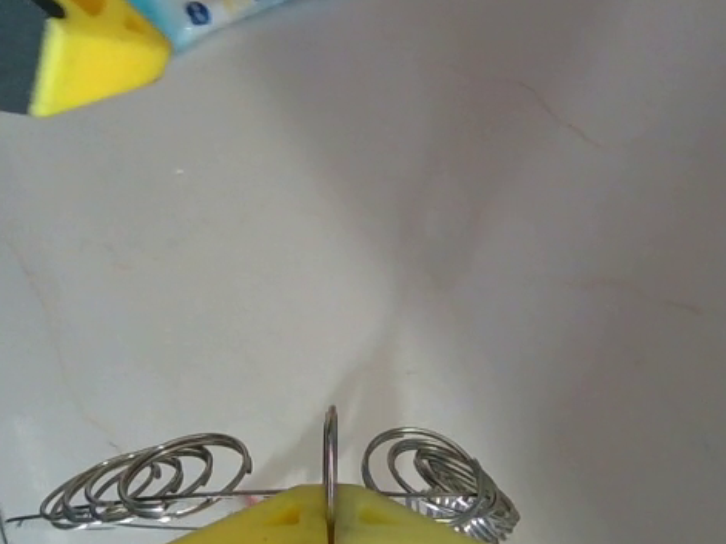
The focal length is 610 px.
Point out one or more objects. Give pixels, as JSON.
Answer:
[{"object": "keyring", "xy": [148, 478]}]

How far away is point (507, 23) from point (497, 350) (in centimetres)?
26.0

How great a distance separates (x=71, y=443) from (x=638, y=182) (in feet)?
1.249

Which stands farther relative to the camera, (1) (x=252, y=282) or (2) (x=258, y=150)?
(2) (x=258, y=150)

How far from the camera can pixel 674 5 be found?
48.6 centimetres

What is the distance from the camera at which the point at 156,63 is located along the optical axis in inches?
6.65

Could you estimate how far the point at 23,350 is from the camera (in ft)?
1.086

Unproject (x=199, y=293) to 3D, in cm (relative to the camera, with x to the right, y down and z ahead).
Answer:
(-9.7, 1.3, 35.4)

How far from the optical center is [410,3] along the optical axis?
0.471 meters

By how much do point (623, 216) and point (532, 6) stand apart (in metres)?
0.188

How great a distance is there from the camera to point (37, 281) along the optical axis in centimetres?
35.1

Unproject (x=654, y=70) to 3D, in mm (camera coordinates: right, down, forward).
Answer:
(209, -145, 455)

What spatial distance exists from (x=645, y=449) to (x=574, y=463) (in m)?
0.040

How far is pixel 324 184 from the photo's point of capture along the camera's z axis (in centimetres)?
39.4

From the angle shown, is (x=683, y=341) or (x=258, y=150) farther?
(x=258, y=150)

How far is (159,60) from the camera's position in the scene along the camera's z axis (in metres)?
0.169

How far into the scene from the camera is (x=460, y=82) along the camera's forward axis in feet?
1.440

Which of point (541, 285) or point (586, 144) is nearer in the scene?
point (541, 285)
